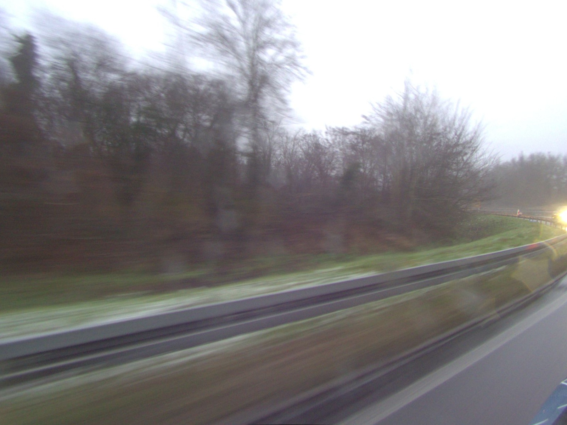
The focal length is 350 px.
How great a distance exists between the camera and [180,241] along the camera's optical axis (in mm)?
11731

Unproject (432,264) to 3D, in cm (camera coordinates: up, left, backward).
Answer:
(-109, -323, -757)

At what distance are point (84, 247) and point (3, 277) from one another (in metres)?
1.73

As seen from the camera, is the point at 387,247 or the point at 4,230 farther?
the point at 387,247

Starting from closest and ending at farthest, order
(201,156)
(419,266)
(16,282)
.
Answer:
(419,266) → (16,282) → (201,156)

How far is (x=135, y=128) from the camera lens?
15.2m

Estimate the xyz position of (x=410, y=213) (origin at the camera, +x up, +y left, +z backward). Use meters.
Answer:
(-0.07, -8.18, -22.38)

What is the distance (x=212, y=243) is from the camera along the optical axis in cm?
1341

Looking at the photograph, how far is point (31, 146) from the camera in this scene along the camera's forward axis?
36.5 ft

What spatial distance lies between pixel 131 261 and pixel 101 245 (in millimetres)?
869

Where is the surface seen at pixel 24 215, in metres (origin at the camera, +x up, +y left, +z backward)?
(-0.08, 6.31, -8.71)

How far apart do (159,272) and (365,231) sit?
29.8ft

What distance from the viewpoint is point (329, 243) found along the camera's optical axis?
14.4 metres

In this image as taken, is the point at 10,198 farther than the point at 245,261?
No

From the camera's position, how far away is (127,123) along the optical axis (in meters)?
15.4

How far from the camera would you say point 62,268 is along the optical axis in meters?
8.74

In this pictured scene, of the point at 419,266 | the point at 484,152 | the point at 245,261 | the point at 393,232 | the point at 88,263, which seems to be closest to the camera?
the point at 419,266

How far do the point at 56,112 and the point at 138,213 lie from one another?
3771 mm

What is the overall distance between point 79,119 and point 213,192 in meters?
5.88

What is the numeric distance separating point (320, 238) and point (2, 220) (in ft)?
33.7

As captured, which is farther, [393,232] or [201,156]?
[393,232]

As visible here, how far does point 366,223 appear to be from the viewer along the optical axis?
18.1m

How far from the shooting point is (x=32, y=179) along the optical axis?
1025 centimetres
